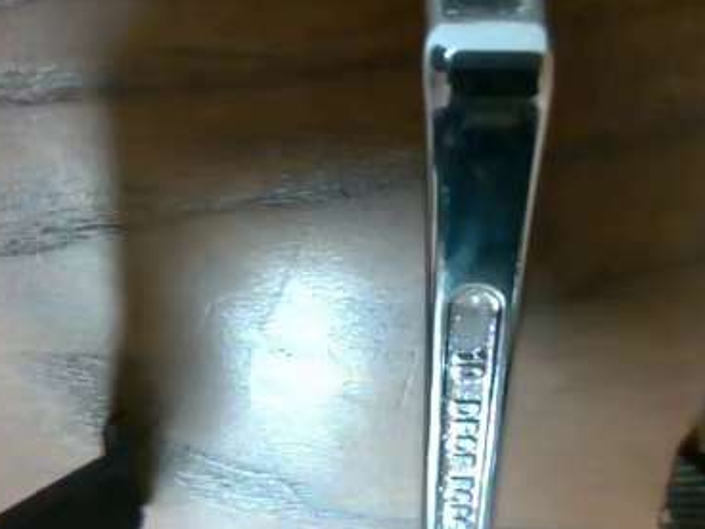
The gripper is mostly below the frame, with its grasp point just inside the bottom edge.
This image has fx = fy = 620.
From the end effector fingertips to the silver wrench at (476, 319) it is 4.2 centimeters.
